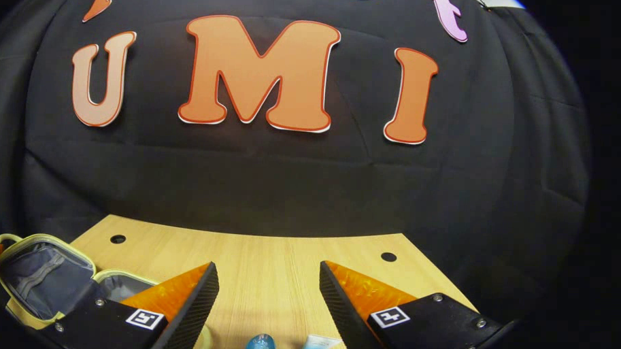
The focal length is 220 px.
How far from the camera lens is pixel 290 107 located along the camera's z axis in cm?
46.1

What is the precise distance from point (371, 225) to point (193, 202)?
0.54m

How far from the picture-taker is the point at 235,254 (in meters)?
0.53

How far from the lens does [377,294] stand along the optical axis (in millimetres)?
100

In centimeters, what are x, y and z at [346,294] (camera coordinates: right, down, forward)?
(2.3, 7.4, 10.3)

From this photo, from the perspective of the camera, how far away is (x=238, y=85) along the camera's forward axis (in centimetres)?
42.0

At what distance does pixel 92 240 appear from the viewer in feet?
1.21

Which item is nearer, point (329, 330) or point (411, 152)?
point (329, 330)

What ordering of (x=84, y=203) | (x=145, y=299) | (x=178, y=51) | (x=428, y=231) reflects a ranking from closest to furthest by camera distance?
(x=145, y=299) < (x=178, y=51) < (x=84, y=203) < (x=428, y=231)

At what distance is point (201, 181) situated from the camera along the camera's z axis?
510 millimetres

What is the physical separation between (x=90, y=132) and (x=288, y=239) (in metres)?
0.71

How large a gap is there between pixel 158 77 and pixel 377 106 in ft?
1.75

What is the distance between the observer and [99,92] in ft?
1.10

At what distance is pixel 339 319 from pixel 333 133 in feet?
1.51

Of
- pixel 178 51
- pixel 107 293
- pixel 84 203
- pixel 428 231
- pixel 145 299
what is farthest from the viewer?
pixel 428 231

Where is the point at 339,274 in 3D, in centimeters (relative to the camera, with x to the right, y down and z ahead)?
(2.2, 7.3, 12.9)

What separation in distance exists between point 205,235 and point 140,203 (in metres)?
0.23

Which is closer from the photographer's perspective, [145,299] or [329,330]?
[145,299]

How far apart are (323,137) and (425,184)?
1.266 feet

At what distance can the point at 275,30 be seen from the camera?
38.5 centimetres

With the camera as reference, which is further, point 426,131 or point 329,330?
point 426,131

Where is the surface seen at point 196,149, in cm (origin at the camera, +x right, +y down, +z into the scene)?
(-27.0, -6.9, 46.9)

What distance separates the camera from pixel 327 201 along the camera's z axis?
0.60 metres
